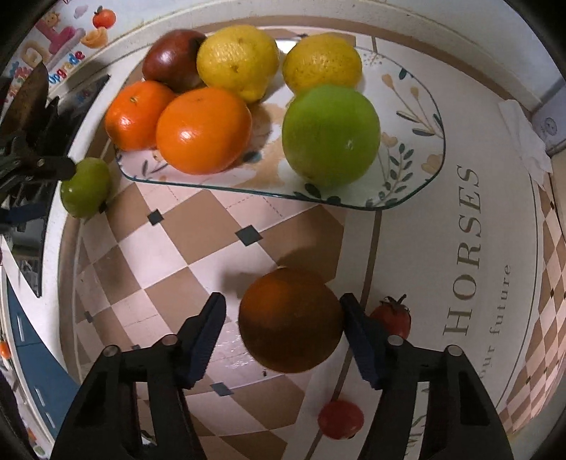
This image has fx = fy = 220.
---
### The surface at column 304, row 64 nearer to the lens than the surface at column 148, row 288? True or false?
true

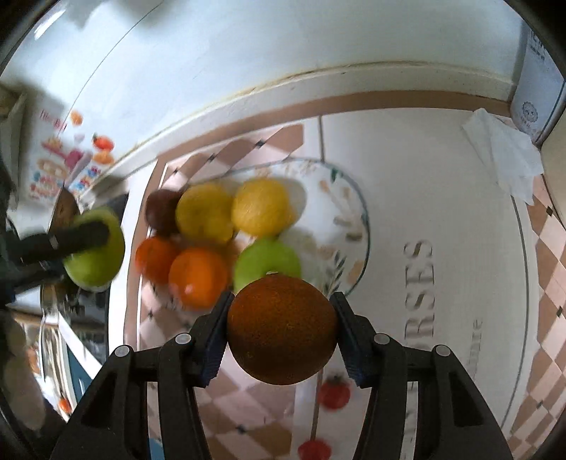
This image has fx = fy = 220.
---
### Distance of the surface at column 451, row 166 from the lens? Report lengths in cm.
approximately 16.8 centimeters

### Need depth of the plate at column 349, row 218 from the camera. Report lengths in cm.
approximately 18.1 centimeters

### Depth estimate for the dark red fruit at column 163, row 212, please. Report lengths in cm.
approximately 21.1 centimeters

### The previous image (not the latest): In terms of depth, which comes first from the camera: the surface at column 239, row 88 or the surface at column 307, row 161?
the surface at column 307, row 161

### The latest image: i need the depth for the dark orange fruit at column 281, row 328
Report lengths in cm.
approximately 7.8 centimeters

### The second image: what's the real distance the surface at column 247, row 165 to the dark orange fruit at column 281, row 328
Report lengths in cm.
approximately 23.3 centimeters

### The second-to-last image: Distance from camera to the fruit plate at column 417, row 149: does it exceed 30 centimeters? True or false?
false

